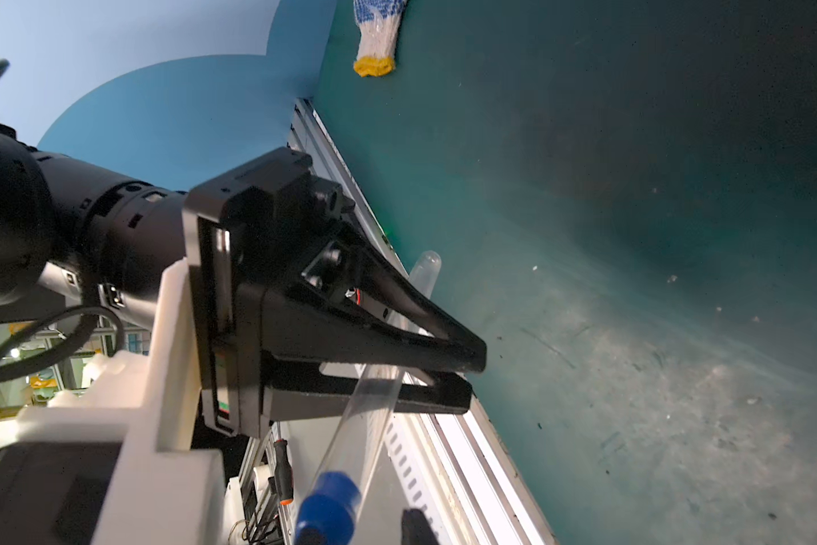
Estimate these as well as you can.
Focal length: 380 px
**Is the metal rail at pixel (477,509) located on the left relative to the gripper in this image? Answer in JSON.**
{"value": false}

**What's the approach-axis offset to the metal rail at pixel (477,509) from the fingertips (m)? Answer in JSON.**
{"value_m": 0.137}

